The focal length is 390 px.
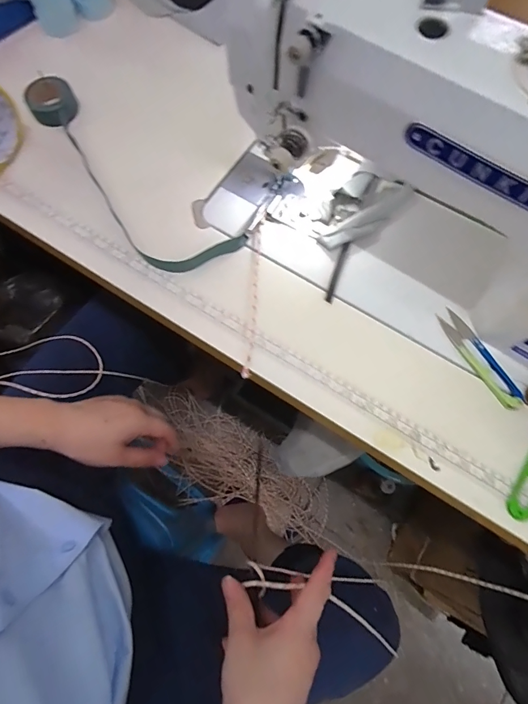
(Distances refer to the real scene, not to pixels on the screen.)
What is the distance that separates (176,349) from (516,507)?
0.858 metres

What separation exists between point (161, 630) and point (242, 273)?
447 mm

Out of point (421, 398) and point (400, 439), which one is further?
point (421, 398)

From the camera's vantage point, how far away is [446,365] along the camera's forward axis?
1.370 ft

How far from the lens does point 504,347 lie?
0.404 meters

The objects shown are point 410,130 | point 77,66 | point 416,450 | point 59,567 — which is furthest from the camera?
point 77,66

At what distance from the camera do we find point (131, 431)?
427mm

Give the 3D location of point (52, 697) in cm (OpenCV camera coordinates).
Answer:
(-13.3, 21.7, 24.4)

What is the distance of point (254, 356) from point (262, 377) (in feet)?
0.080

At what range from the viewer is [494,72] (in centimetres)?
23.5

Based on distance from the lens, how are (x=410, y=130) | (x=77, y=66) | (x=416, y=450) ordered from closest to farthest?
1. (x=410, y=130)
2. (x=416, y=450)
3. (x=77, y=66)

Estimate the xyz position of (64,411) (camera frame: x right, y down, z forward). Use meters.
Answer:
(-0.210, 0.063, 0.410)

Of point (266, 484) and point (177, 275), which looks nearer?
point (177, 275)

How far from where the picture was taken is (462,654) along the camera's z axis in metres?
0.918

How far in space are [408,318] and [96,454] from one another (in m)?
0.370

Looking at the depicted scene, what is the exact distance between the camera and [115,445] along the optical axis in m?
0.421

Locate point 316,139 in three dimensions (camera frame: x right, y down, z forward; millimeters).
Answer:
(45, -182, 333)

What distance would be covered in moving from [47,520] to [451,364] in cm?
42.6

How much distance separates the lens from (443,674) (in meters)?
0.913

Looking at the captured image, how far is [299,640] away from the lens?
0.326 metres

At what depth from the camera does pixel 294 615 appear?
1.112 feet

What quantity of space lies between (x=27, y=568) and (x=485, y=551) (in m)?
0.595

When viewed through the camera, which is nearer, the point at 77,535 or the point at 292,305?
the point at 77,535
